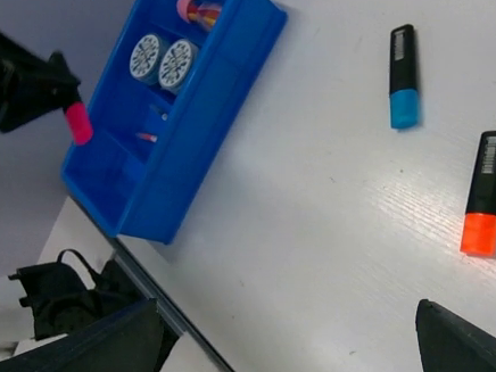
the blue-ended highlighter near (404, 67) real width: 26 millimetres.
